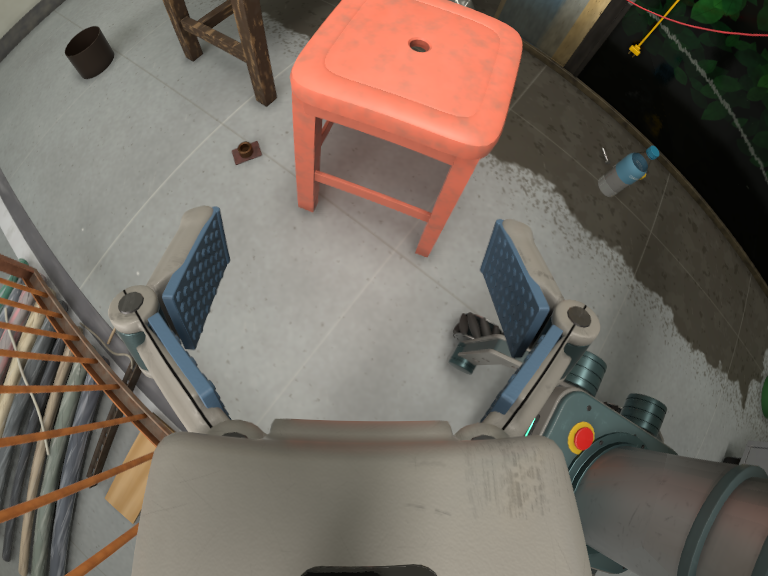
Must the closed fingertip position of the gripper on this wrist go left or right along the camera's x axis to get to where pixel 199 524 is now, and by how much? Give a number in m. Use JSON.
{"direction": "left", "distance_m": 0.017}

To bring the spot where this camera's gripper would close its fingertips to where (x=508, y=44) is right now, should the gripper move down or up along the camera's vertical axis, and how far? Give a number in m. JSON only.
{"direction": "up", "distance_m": 0.393}

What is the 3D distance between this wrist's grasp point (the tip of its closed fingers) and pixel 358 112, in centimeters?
41.4

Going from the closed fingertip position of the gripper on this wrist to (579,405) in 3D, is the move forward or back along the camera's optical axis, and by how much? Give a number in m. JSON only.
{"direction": "forward", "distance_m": 0.337}

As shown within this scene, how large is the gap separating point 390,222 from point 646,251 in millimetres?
812

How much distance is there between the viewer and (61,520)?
61.4 cm

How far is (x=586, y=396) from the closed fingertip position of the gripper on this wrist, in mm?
483

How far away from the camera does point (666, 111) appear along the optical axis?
927mm

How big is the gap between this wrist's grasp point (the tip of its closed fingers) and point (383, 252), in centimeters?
77.0

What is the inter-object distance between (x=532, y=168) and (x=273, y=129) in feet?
2.397

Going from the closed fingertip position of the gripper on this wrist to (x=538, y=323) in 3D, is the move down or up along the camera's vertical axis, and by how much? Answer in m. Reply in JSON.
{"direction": "down", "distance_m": 0.029}

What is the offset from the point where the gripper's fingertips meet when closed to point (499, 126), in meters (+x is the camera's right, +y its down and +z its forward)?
(0.172, -0.209, 0.354)

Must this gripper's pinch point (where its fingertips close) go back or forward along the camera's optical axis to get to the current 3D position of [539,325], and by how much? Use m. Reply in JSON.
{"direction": "back", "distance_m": 0.030}

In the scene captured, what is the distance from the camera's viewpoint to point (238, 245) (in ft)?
2.844

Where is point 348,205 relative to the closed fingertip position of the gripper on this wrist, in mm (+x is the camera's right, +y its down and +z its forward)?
(-77, -183, 782)

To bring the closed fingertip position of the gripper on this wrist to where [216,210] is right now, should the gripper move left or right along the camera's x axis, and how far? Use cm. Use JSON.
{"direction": "left", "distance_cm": 4.7}

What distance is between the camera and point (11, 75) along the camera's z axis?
897 mm

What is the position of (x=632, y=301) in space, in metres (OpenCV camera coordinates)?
(0.728, 0.040, 0.957)

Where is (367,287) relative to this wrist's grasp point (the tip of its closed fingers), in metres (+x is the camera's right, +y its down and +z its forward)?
(-0.029, 0.017, 0.746)

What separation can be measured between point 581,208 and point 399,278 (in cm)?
58.8
